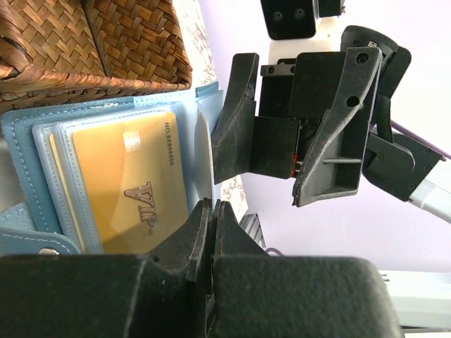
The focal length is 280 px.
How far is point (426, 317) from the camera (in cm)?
31.4
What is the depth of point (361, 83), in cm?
17.4
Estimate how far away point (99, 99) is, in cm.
14.1
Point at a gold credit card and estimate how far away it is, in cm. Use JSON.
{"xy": [129, 158], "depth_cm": 13.7}
